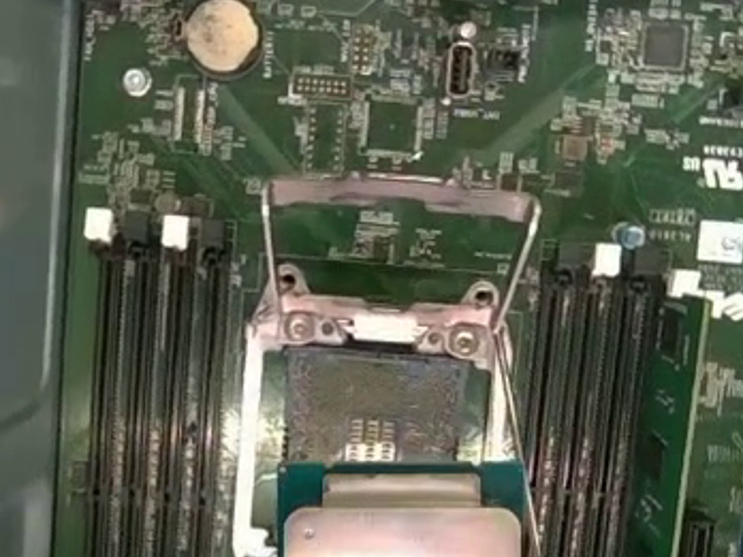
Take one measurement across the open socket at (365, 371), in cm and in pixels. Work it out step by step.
Actual size ≈ 7.6 cm
Edge pixels: (245, 360), (511, 386)
Size in the image = √((511 - 245)² + (386 - 360)²) = 267 px
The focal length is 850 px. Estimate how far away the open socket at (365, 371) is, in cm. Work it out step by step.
Depth = focal length · actual size / size in the image = 850 · 7.6 / 267 = 24.2 cm
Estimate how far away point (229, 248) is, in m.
0.24
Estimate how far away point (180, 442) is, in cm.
24.5
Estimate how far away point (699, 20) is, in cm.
23.6
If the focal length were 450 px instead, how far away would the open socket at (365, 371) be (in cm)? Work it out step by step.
Depth = focal length · actual size / size in the image = 450 · 7.6 / 267 = 12.8 cm
